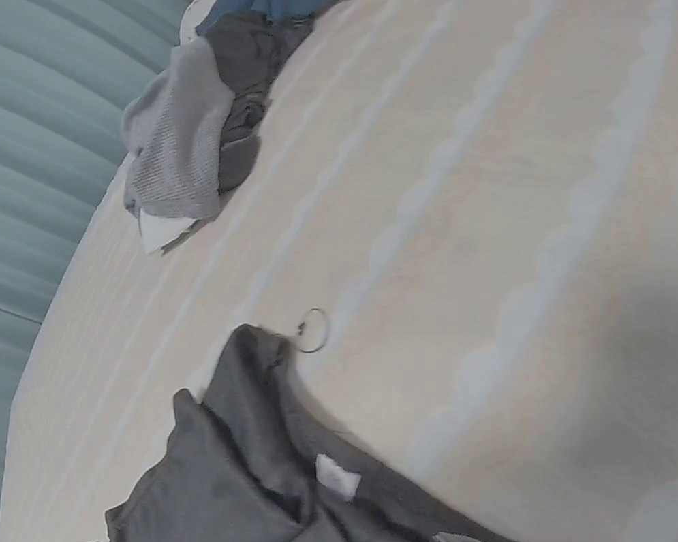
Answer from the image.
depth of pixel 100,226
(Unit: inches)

Around 31.3 inches.

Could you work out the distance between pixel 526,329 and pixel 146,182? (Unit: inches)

Around 12.3 inches.

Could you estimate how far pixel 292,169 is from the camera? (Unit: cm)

Around 27.7 centimetres.

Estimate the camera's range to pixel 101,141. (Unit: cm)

Around 120.9 centimetres.

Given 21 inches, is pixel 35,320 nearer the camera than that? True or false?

False.

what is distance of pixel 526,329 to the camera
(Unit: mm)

Around 126 millimetres.

